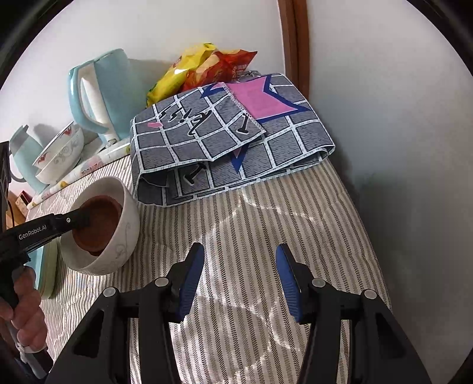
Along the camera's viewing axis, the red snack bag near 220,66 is 22.6 cm out.
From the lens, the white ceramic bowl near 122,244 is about 14.2 cm away.
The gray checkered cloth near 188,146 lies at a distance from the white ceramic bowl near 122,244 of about 13.3 cm.
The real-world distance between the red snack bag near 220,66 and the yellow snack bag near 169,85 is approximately 12.3 cm.
